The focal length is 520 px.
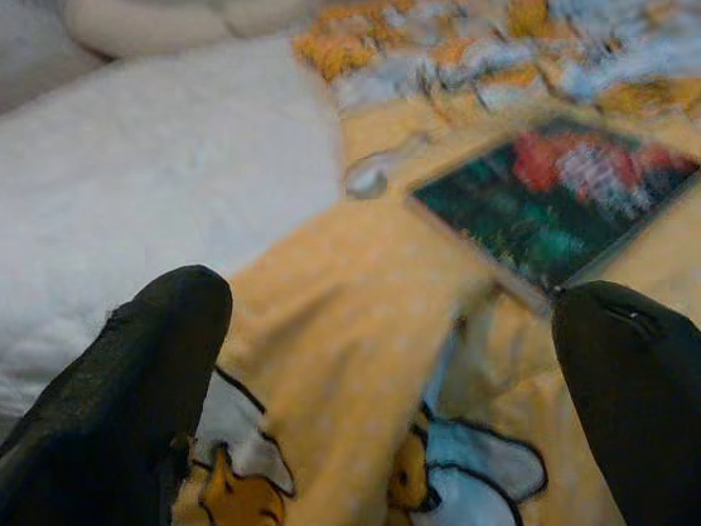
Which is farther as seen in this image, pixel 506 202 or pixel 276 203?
pixel 276 203

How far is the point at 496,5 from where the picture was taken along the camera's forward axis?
1043mm

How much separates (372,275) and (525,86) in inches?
11.99

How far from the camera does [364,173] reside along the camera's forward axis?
0.488 meters

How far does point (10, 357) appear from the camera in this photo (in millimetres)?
513

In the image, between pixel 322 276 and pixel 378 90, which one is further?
pixel 378 90

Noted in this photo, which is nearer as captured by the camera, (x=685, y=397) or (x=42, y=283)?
(x=685, y=397)

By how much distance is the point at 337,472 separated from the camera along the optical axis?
13.51 inches

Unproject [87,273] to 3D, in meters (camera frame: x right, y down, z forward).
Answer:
(-0.275, 0.011, 0.538)

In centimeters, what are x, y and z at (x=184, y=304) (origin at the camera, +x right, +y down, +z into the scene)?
(-2.7, 0.7, 8.2)

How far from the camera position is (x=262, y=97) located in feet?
2.884

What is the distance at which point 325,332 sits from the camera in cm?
37.1

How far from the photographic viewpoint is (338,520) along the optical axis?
0.342 metres

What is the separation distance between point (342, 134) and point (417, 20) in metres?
0.614

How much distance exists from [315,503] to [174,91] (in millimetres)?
944

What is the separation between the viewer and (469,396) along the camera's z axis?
1.150ft

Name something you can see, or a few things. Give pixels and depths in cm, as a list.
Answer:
- book (555,197): 39.4 cm

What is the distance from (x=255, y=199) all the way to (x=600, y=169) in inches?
13.49
